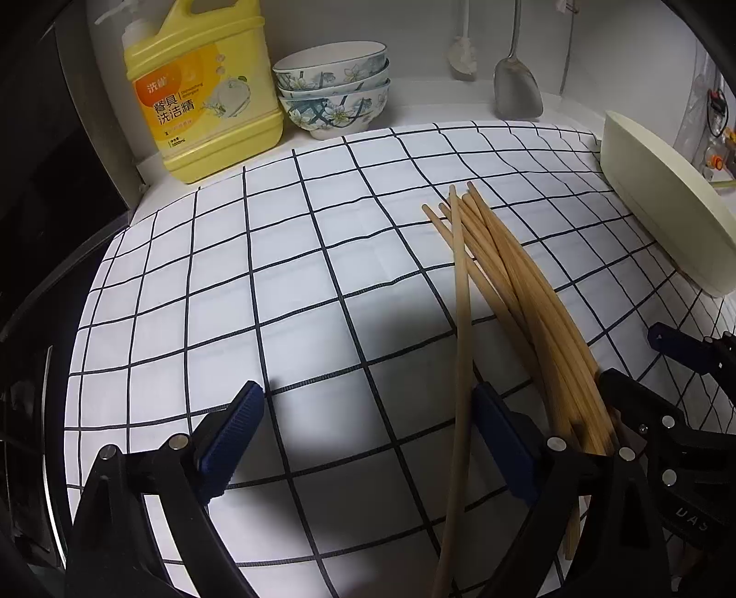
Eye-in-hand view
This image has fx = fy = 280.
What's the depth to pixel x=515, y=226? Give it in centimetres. 17.6 centimetres
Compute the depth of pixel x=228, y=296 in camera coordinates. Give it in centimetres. 15.5 centimetres
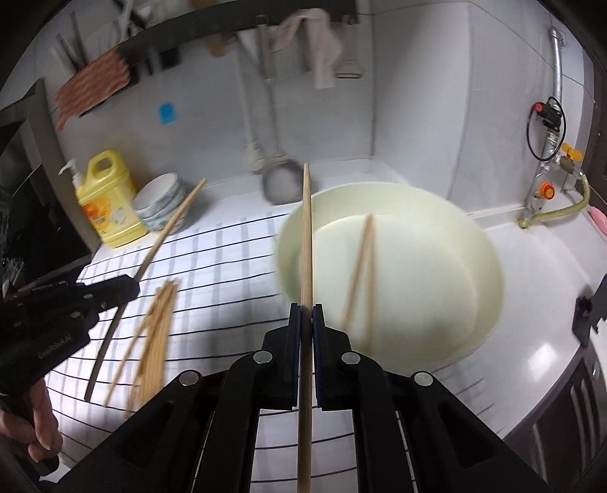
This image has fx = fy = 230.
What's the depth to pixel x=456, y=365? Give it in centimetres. 21.7 centimetres
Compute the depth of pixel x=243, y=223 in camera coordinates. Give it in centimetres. 40.7 centimetres
